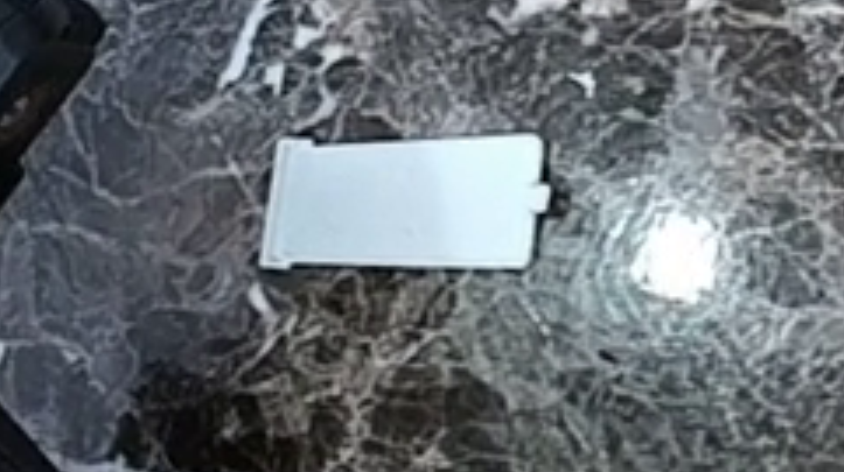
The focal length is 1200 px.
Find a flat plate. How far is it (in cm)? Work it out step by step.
Pixel: (404, 204)
Endpoints: (406, 141), (406, 267)
Apparent size = 267 - 141 = 126 px
Real size ≈ 2.4 cm
Distance from the camera = focal length · real size / apparent size = 1200 · 2.4 / 126 = 22.9 cm
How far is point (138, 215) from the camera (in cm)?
27.3
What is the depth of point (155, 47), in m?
0.28
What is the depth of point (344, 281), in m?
0.23
